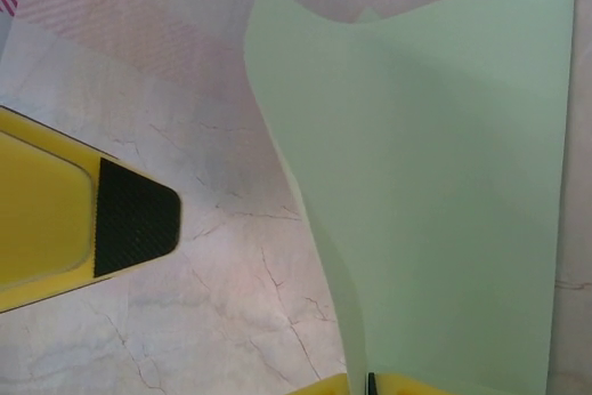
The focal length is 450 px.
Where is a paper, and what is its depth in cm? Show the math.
Pixel: (416, 122)
Edge pixels: (388, 365), (410, 13)
Size in pixels = √((410 - 388)² + (365 - 13)²) = 353 px
Actual size ≈ 10.1 cm
Distance from the camera = focal length × actual size / size in pixels = 450 × 10.1 / 353 = 12.9 cm
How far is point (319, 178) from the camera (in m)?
0.15
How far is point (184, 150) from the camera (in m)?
0.20
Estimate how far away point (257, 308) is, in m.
0.16
